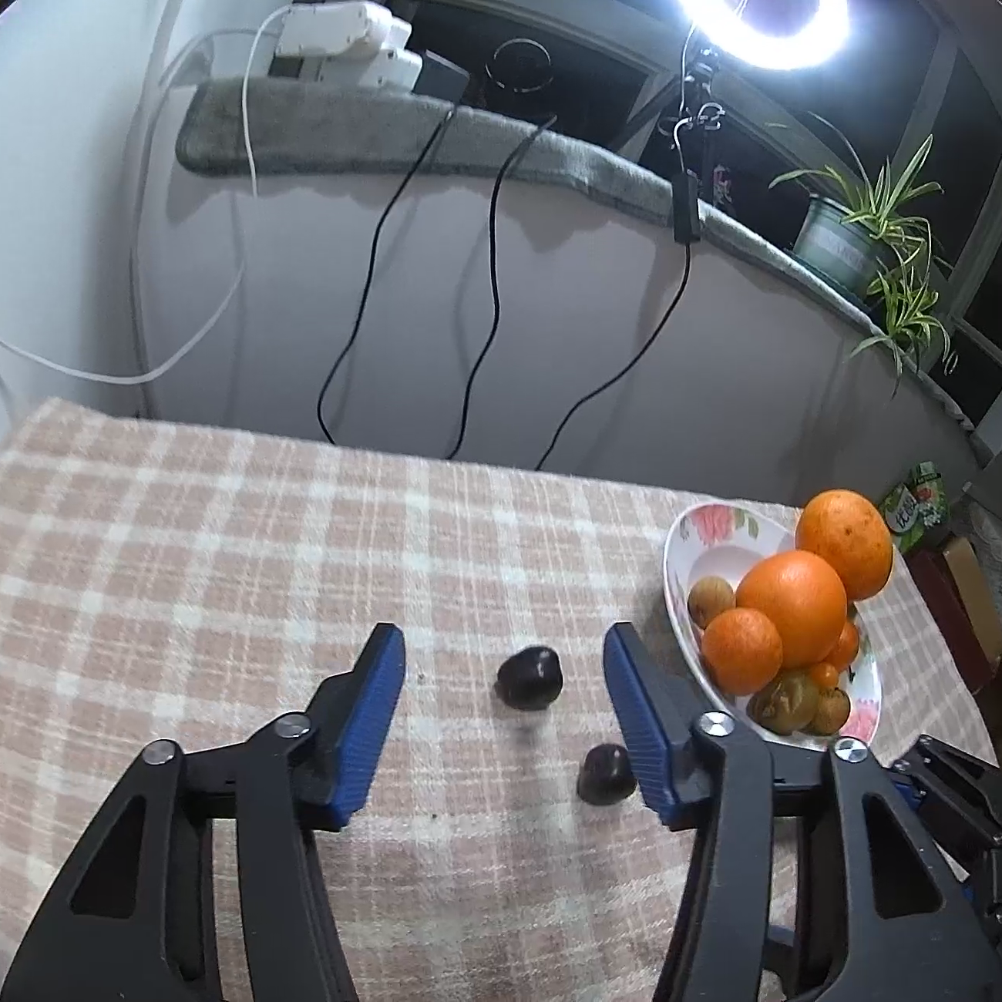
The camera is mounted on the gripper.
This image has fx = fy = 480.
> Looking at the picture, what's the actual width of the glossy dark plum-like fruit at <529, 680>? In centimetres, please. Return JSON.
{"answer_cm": 2.6}
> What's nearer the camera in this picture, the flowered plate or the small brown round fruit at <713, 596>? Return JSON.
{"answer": "small brown round fruit"}
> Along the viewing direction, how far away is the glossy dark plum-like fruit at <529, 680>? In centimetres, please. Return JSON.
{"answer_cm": 17.3}
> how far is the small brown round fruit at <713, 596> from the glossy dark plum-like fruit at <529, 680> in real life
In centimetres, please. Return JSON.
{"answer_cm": 10.3}
